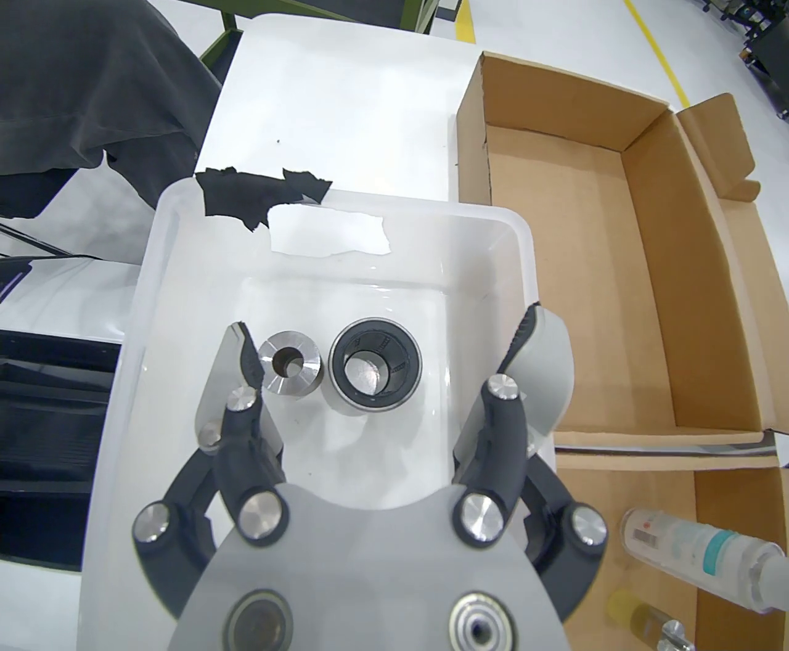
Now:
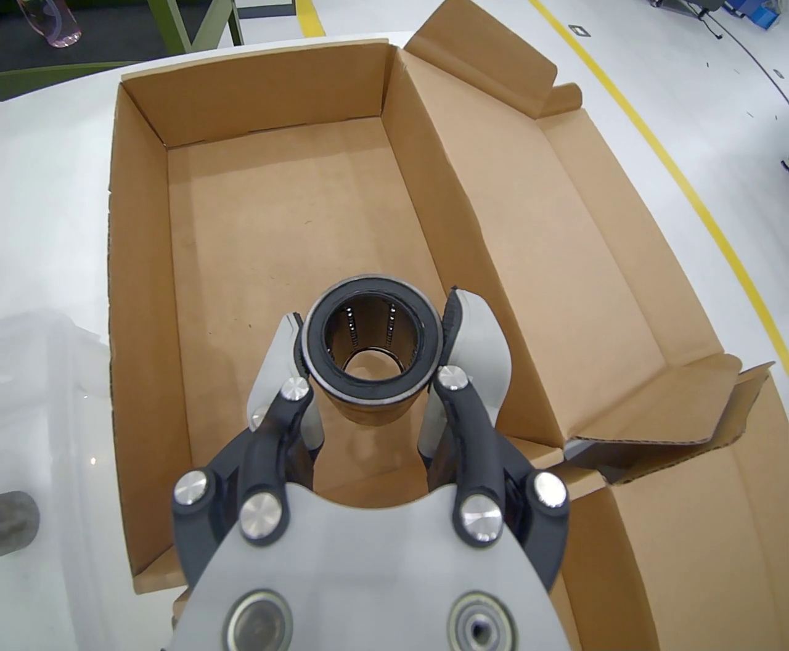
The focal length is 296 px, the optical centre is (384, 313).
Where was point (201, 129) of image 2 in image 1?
[497, 114]
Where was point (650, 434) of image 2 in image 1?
out of view
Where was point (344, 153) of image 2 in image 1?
[592, 172]
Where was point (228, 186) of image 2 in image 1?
[507, 166]
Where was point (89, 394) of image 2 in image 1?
[387, 287]
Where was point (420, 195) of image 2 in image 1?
[654, 226]
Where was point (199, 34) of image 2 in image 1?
[418, 20]
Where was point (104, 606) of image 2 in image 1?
[367, 463]
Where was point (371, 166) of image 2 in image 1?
[611, 190]
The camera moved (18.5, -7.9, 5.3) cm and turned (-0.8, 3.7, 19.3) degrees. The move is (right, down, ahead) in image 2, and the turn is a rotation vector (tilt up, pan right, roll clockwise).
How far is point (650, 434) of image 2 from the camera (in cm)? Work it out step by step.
In image 1: out of view, so can't triangulate
Depth ≈ 13.3 cm
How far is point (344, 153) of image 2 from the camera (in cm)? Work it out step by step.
In image 1: (592, 172)
Lens distortion: too large to triangulate
Depth ≈ 27.1 cm
